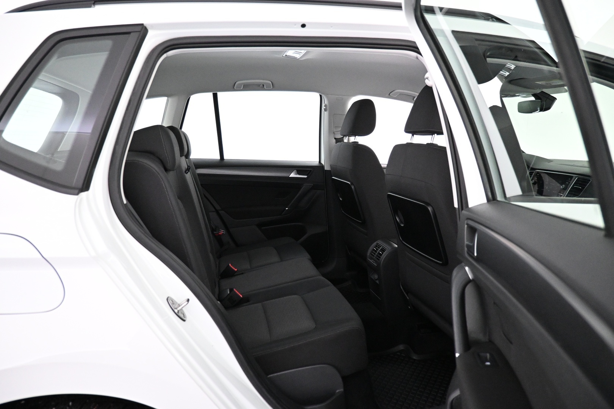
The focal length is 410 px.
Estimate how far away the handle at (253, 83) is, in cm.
220.0
